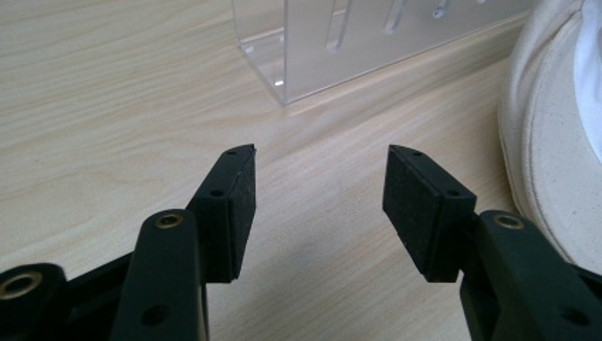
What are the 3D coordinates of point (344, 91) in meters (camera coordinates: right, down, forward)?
(0.027, -0.048, 0.187)

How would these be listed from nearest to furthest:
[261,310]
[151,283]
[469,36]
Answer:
1. [151,283]
2. [261,310]
3. [469,36]

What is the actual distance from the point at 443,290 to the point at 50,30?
278mm

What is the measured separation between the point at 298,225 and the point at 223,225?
6.7 cm

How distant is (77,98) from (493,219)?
8.07 inches

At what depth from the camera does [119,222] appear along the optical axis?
5.29 inches

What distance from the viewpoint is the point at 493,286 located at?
62 mm

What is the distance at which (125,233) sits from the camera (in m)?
0.132

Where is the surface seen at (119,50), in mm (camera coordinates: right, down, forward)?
(-116, -77, 197)

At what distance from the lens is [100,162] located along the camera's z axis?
150mm

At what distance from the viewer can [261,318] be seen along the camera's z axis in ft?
0.385

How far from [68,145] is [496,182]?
220 millimetres

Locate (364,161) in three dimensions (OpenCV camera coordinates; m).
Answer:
(0.034, -0.004, 0.160)

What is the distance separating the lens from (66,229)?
0.131 metres

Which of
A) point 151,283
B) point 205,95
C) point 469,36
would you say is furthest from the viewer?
point 469,36

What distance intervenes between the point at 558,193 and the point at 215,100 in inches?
6.92

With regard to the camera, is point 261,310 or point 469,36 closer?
point 261,310

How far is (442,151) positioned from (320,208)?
0.254 ft

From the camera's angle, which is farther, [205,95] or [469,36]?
[469,36]

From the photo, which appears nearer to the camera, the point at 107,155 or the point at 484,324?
the point at 484,324

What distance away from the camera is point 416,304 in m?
0.123

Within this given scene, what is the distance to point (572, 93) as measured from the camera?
0.472 feet

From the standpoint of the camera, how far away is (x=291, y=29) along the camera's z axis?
0.138 m
